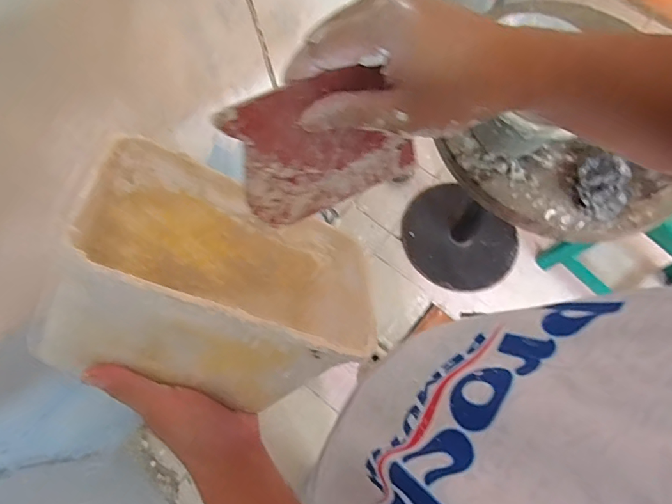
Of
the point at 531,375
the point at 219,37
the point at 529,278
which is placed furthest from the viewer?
the point at 529,278

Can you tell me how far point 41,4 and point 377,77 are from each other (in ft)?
1.26

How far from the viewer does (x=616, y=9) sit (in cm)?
221.1

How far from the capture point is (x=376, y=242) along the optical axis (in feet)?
5.29

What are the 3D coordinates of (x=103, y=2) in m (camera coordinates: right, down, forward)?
(-0.234, -0.250, 0.452)

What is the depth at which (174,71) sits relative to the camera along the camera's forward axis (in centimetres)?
57.4

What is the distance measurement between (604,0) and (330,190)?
2632mm

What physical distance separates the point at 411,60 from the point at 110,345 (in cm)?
24.4

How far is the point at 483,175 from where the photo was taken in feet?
2.94

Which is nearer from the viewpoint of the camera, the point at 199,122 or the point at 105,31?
the point at 105,31

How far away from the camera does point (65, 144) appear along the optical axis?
0.52 meters

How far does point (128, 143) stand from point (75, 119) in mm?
294

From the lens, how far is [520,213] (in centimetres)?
87.0

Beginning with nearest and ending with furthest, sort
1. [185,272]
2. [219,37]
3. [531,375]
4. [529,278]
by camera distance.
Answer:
1. [531,375]
2. [185,272]
3. [219,37]
4. [529,278]

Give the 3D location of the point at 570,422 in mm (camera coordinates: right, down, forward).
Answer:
(115, 83, 220)

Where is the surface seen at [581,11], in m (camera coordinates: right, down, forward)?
(0.585, -0.573, 1.071)

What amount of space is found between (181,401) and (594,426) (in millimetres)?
254

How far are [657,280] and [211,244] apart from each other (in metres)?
1.82

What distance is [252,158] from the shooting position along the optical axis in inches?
11.31

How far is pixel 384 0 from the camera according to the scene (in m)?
0.22

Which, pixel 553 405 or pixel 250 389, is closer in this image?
pixel 553 405

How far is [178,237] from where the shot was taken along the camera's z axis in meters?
0.34
